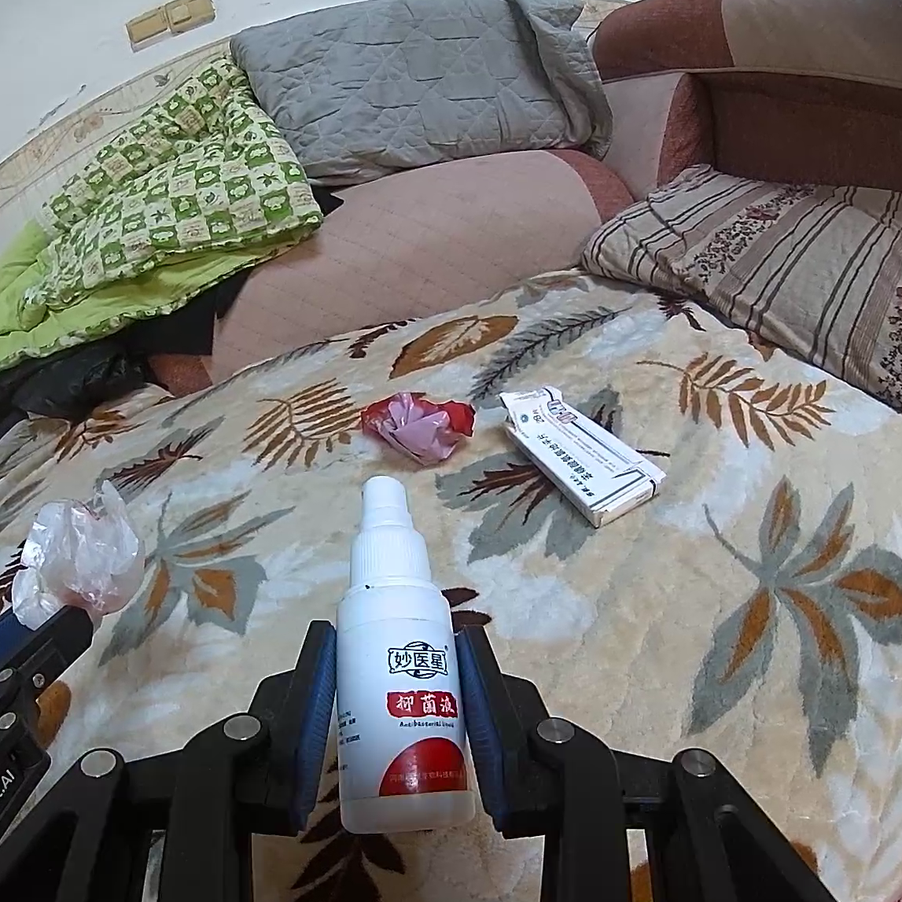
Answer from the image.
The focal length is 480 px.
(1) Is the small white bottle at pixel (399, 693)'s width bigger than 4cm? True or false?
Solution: false
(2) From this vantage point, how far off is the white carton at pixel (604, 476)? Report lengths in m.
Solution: 0.252m
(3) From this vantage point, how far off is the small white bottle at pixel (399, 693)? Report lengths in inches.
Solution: 3.8in
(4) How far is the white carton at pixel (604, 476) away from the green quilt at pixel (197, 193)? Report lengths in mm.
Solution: 622mm
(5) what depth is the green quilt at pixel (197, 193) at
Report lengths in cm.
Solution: 51.3cm
